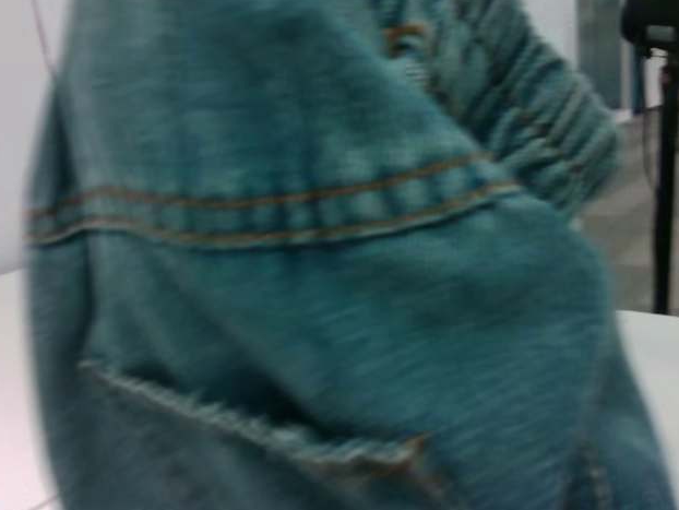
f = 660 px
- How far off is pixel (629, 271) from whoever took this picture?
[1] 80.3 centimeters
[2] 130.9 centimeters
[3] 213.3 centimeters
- [3]
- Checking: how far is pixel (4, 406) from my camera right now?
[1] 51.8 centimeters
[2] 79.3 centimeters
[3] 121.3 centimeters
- [1]
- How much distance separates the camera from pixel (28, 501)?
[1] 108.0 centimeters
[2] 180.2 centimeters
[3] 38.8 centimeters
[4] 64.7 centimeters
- [3]
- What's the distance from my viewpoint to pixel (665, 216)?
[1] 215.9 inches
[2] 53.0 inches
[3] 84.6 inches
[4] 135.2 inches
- [2]
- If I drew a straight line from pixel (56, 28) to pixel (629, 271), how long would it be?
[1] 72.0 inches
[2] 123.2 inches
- [1]
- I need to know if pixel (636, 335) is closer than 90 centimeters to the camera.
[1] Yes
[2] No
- [1]
